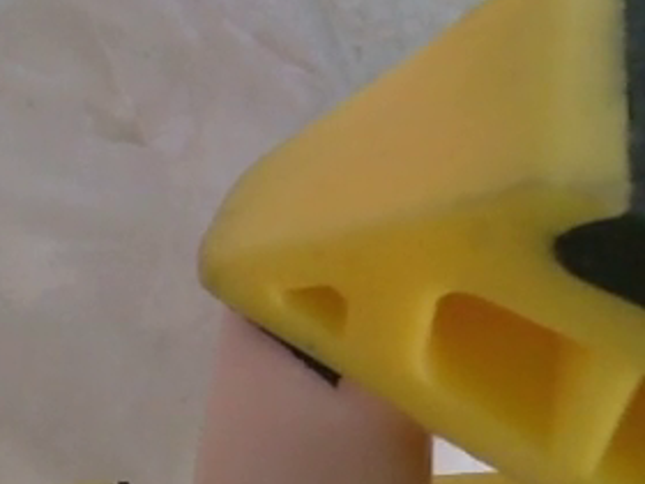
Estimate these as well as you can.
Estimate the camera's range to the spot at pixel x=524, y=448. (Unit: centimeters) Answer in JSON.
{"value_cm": 6.2}
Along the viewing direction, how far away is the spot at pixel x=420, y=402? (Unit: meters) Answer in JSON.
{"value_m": 0.065}
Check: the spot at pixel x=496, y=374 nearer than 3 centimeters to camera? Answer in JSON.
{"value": false}
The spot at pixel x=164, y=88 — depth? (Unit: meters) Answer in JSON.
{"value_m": 0.171}
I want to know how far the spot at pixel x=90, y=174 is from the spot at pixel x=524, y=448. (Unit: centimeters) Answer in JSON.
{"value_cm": 10.7}
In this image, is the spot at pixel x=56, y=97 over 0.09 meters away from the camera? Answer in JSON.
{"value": true}
